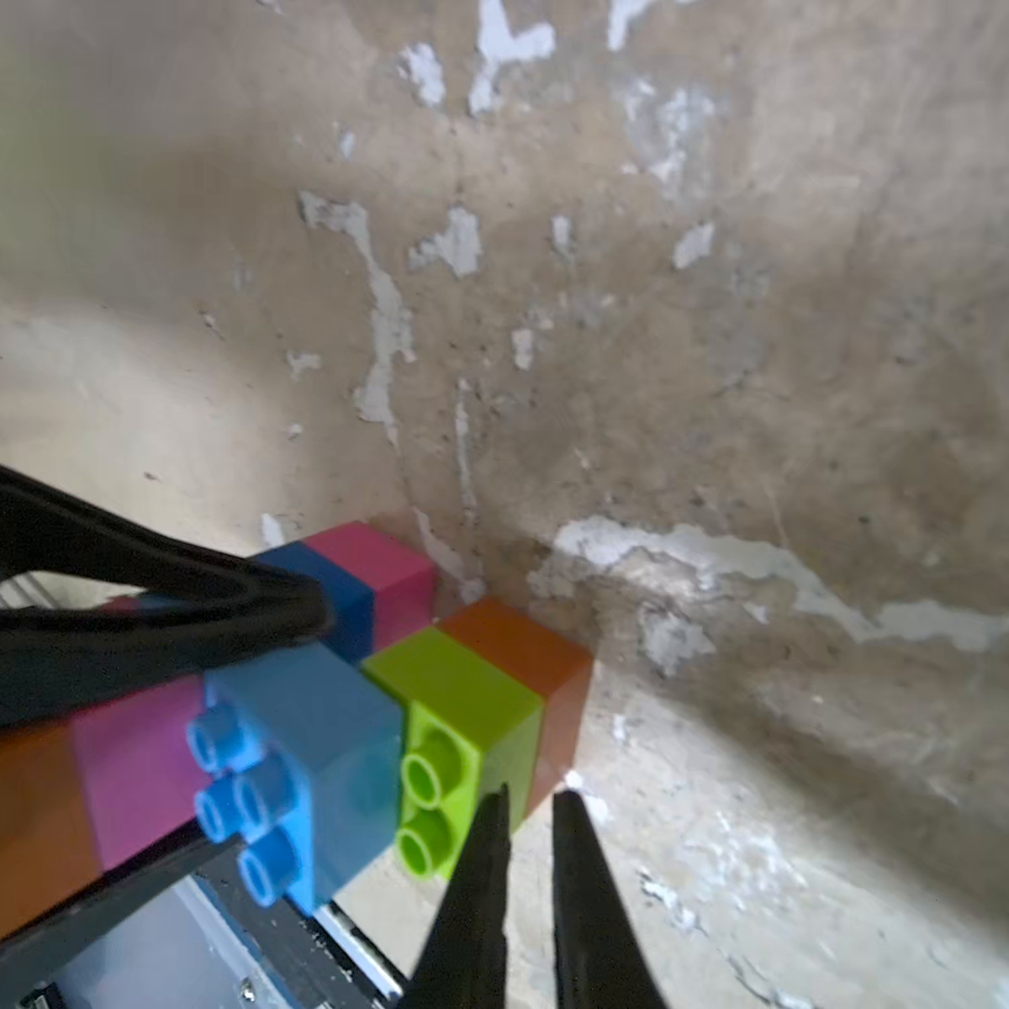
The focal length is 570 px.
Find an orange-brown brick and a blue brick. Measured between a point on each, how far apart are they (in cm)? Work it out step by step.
Orange-brown brick: pixel (552, 667), depth ≈ 11.9 cm
Blue brick: pixel (294, 733), depth ≈ 9.5 cm
Offset across the image ≈ 4.5 cm
Depth offset = 11.9 - 9.5 = 2.4 cm
Straight-line distance = sqrt(offset across the image^2 + depth offset^2) = sqrt(4.5^2 + 2.4^2) = 5.1 cm
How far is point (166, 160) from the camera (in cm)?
19.4
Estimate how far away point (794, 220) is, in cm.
8.9
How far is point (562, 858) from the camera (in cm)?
7.8
